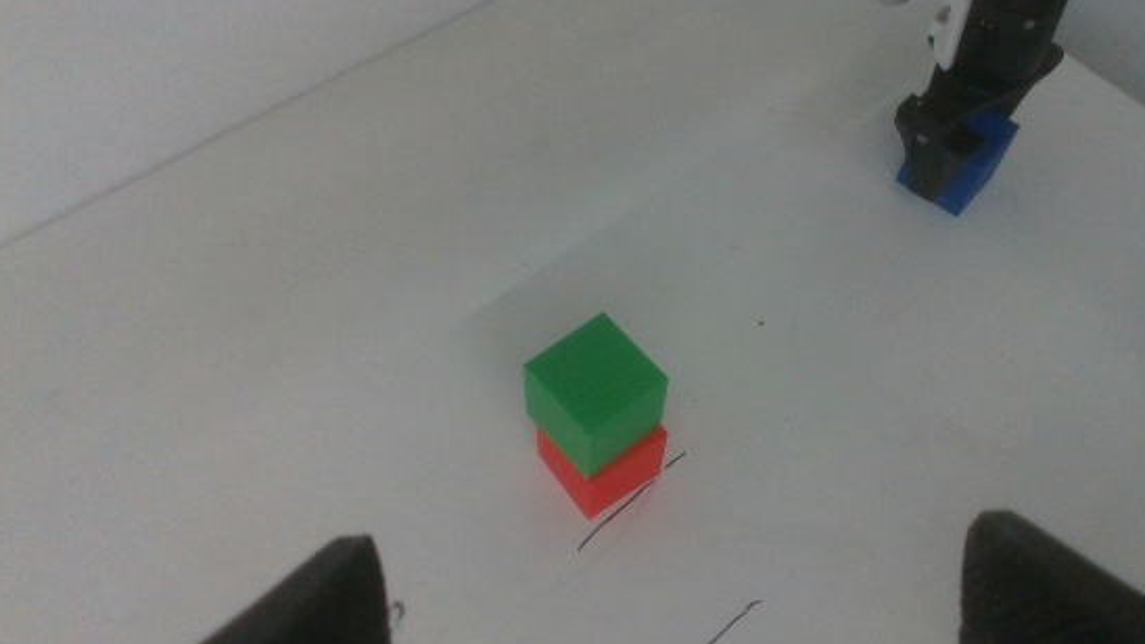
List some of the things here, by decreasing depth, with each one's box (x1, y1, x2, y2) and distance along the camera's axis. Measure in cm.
red cube: [537, 427, 669, 519], 49.4 cm
green cube: [524, 314, 669, 479], 42.5 cm

